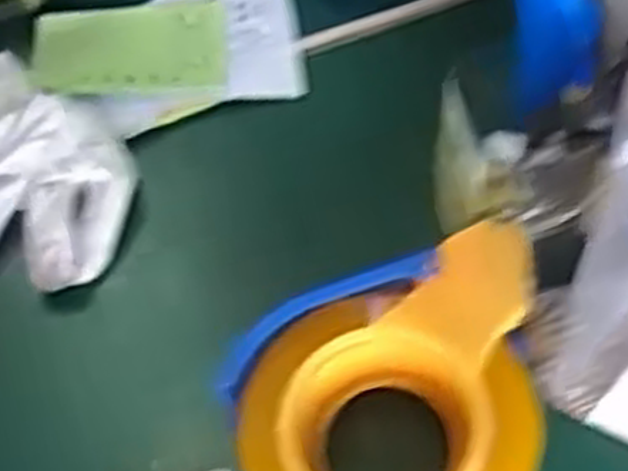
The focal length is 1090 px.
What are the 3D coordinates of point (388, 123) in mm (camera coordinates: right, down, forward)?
(38, -58, 562)

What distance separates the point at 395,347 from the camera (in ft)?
1.411

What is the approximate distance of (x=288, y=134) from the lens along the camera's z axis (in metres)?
0.557

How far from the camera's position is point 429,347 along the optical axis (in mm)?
427

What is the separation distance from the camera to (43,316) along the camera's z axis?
50.7 centimetres

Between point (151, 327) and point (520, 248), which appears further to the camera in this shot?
point (151, 327)

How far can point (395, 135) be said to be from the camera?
556mm

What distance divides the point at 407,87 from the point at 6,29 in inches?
8.03

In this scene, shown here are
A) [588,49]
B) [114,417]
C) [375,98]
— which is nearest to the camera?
[588,49]

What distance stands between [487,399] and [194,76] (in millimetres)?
235

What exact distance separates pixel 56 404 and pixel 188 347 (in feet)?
0.208

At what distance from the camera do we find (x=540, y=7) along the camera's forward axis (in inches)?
16.05

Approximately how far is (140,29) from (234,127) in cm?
7.1

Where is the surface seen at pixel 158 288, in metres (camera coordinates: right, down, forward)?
(-0.072, 0.025, 0.517)

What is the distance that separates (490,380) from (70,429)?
0.195 metres

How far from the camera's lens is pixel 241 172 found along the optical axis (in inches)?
21.50

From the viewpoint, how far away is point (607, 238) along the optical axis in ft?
1.378

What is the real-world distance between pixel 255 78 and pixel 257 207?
69mm

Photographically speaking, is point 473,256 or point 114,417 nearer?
point 473,256

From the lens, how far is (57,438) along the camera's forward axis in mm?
499

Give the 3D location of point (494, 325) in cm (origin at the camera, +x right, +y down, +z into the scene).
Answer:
(7.2, 3.6, 43.0)

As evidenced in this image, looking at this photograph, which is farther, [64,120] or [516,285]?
[64,120]

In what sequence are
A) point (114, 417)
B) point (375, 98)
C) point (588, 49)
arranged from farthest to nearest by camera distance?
1. point (375, 98)
2. point (114, 417)
3. point (588, 49)
